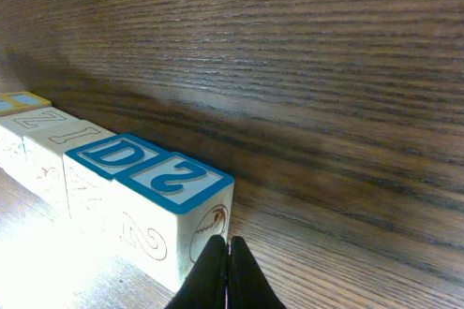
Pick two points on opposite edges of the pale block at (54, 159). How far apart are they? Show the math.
Actual size ≈ 3.8 cm
Edge pixels: (35, 193), (78, 120)
Size in pixels = √((78 − 35)² + (193 − 120)²) = 85 px
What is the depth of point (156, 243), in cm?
9.3
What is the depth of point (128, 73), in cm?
12.9
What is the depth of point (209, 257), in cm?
7.6
